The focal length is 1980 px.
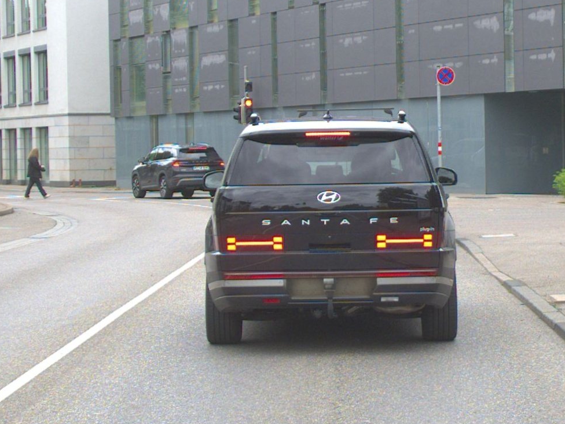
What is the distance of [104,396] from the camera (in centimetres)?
1211

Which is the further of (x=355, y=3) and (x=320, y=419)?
(x=355, y=3)

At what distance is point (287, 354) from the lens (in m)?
14.3

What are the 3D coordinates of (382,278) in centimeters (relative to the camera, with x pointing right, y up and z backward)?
(69, -46, -1367)

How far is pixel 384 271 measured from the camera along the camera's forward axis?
13598mm

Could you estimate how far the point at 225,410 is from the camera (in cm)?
1152

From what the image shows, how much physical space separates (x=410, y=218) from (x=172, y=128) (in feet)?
218

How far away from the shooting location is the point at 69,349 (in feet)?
49.2

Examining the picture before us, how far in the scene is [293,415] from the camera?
443 inches

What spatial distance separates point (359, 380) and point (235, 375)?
964mm

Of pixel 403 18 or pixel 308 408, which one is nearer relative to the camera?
pixel 308 408

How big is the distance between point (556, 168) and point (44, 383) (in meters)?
43.1

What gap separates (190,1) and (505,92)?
24.9m

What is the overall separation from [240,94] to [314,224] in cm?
5857

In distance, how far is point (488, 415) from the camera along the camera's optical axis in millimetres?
11163

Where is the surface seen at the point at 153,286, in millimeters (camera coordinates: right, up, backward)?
(-1400, -802, -21678)

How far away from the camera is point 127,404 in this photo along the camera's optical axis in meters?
11.9

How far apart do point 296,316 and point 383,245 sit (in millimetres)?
924

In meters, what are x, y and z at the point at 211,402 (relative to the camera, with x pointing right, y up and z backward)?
(-0.43, -1.13, -11.88)

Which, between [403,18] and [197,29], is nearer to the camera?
[403,18]

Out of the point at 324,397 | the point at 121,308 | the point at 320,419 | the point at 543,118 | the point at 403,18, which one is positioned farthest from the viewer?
the point at 403,18

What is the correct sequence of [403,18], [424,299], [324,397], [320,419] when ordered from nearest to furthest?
[320,419], [324,397], [424,299], [403,18]

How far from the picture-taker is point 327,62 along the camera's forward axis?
6479cm
